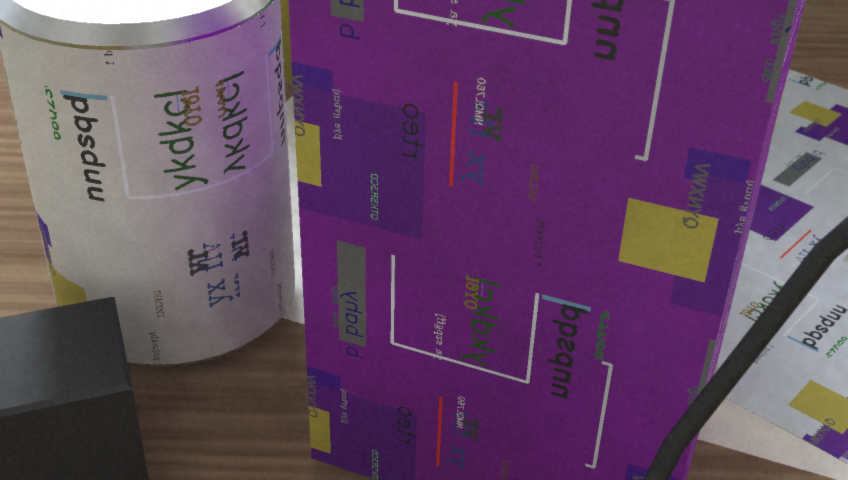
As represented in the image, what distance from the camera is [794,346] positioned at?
33.9 cm

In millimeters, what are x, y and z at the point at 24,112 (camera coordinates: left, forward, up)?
(103, 283, 33)

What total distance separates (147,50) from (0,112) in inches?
8.37

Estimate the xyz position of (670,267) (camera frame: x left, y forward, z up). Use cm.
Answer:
(-4.9, 21.8, -0.5)

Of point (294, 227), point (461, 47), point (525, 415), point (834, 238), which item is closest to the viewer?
point (834, 238)

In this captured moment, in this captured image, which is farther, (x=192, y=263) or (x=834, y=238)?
(x=192, y=263)

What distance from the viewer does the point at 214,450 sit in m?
0.298

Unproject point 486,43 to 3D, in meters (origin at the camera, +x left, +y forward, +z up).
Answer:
(-0.012, 0.207, 0.037)

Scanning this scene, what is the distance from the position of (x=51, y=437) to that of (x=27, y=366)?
0.061 feet

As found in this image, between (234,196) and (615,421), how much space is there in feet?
0.390

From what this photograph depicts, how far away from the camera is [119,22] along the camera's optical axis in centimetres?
26.0

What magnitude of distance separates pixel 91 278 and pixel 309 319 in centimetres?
7.5

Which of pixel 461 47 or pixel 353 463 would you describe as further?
pixel 353 463

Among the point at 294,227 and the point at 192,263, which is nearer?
the point at 192,263

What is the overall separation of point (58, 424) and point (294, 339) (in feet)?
0.290

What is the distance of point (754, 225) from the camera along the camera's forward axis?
0.392 metres

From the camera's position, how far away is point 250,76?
0.283m

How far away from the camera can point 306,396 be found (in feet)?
1.038

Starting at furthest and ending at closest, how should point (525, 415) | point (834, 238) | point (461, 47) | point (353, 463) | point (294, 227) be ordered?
point (294, 227)
point (353, 463)
point (525, 415)
point (461, 47)
point (834, 238)

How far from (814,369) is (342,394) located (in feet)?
0.488

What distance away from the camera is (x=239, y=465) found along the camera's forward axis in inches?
11.58

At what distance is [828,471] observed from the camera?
0.976ft

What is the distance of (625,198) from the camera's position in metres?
0.214
